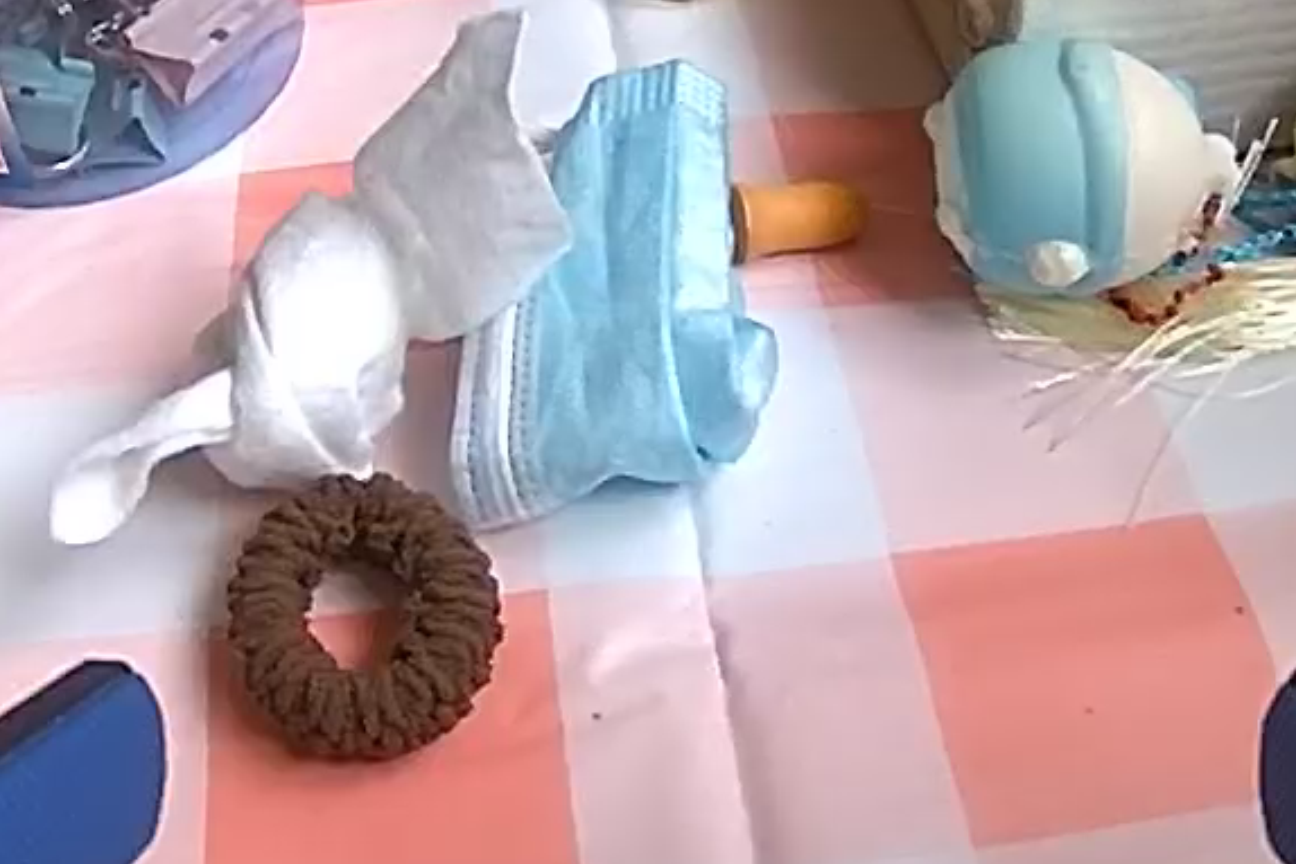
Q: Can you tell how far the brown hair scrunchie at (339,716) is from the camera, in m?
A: 0.24 m
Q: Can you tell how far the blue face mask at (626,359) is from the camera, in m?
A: 0.26 m
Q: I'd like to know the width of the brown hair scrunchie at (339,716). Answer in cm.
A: 4 cm
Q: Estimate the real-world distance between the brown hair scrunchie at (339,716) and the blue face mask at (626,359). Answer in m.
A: 0.07 m
